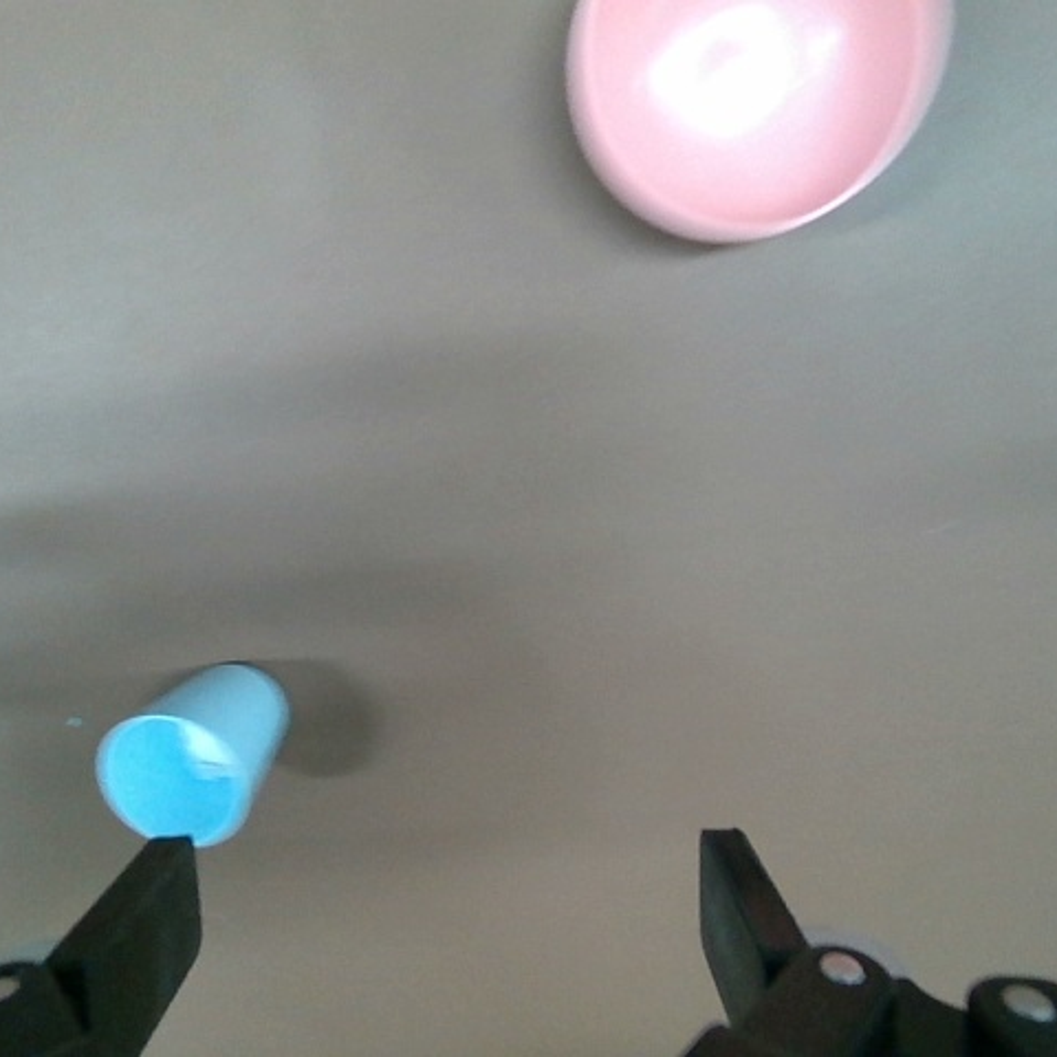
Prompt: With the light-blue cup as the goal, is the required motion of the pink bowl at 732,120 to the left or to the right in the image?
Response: Left

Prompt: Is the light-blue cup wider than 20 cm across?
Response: No

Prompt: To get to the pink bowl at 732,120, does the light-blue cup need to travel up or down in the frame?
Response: Up

